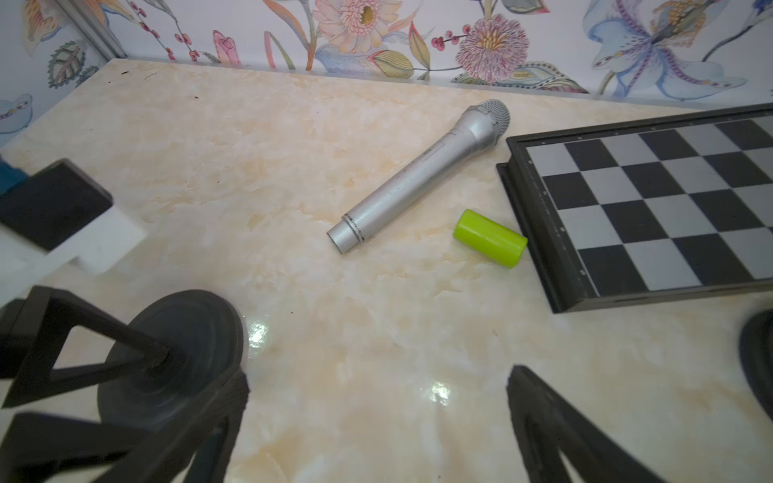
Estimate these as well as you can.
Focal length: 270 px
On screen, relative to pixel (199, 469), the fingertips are higher.
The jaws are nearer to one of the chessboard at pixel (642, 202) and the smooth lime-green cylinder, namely the smooth lime-green cylinder.
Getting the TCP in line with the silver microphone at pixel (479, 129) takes 10.8 cm to the right and 4.9 cm up.
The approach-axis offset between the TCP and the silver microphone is 24.9 cm.
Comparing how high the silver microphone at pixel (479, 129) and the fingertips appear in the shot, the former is higher.
